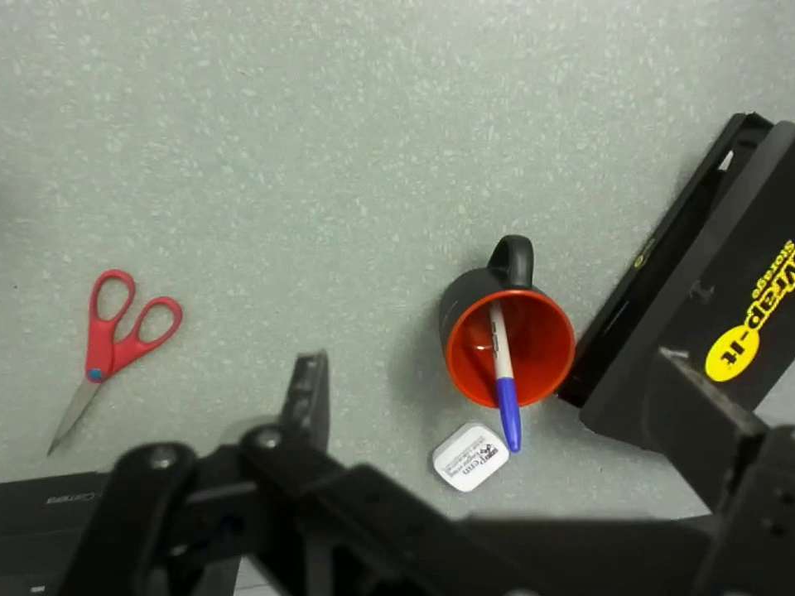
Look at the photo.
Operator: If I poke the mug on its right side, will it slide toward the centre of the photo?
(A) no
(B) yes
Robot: (B) yes
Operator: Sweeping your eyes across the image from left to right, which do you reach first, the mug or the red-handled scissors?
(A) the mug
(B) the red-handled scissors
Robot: (B) the red-handled scissors
